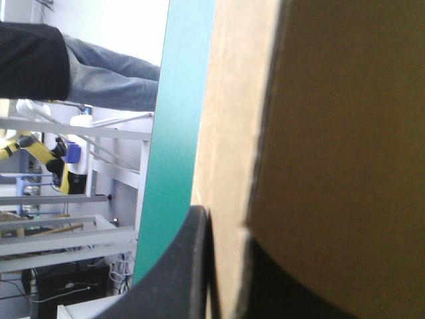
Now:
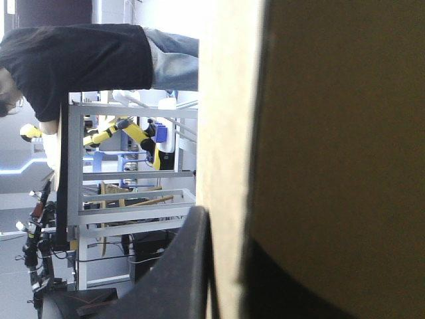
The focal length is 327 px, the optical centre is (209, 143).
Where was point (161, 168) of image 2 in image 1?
[70, 192]
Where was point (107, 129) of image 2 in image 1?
[6, 147]
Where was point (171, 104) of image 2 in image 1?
[87, 122]
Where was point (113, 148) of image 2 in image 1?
[11, 170]
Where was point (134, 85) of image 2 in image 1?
[46, 96]
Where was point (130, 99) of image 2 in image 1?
[38, 113]
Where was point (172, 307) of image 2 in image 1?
on the gripper
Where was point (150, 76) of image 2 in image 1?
[66, 88]
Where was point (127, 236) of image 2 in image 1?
[29, 271]
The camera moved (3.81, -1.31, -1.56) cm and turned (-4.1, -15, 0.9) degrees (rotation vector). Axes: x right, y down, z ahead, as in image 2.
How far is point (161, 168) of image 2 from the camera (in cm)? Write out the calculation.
In image 1: (70, 192)
Lens distortion: small
Without the rotation = (70, 192) rotated by (4.1, 15, -0.9) degrees = (164, 167)
Disparity in x = 164 - 161 = 3 px, too small to triangulate
Depth by eye ≈ 271.6 cm
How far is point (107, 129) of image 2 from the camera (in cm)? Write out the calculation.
In image 1: (6, 147)
Lens distortion: small
Without the rotation = (6, 147) rotated by (4.1, 15, -0.9) degrees = (110, 127)
Disparity in x = 110 - 107 = 3 px, too small to triangulate
Depth by eye ≈ 267.5 cm
